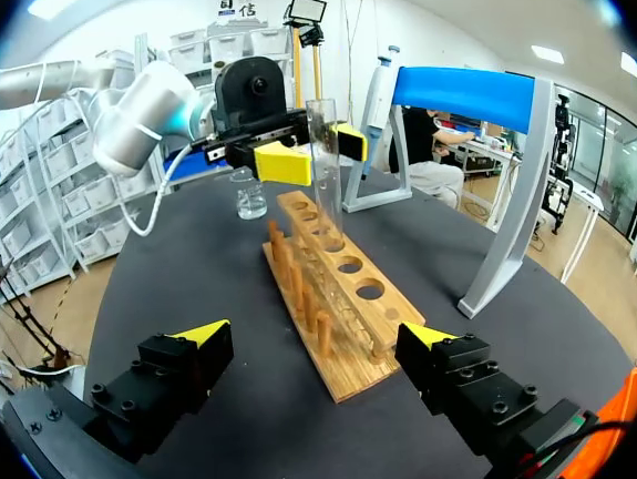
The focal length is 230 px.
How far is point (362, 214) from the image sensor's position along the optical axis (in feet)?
1.411

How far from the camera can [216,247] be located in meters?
0.364

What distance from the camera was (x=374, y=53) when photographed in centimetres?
209.0

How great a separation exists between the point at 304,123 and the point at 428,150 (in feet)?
5.166

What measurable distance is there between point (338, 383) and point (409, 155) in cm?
164.5

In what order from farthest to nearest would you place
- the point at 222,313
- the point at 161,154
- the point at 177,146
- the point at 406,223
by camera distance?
the point at 177,146, the point at 161,154, the point at 406,223, the point at 222,313

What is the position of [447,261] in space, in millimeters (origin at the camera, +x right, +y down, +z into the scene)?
(189, 31, 306)

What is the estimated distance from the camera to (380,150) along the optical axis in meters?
2.654

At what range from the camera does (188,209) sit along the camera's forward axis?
50.5 cm

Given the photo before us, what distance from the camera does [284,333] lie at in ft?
0.753

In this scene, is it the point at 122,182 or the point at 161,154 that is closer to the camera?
the point at 122,182

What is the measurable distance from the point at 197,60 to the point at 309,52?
45.72 inches

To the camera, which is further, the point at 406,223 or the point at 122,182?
the point at 122,182

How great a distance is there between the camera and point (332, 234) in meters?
0.198

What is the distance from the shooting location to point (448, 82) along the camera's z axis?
0.692 ft

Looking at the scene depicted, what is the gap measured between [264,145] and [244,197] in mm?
269

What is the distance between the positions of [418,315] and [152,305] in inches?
12.66

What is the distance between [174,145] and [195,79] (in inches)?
26.85

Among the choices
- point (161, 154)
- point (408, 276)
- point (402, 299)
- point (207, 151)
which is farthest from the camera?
point (161, 154)

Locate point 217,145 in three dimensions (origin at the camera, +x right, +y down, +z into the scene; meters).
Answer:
(-0.088, -0.083, 0.181)

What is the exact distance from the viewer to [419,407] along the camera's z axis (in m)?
0.150

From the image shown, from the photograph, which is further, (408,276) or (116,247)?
(116,247)

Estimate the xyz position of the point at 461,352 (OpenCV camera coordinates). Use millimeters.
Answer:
(48, 37, 61)
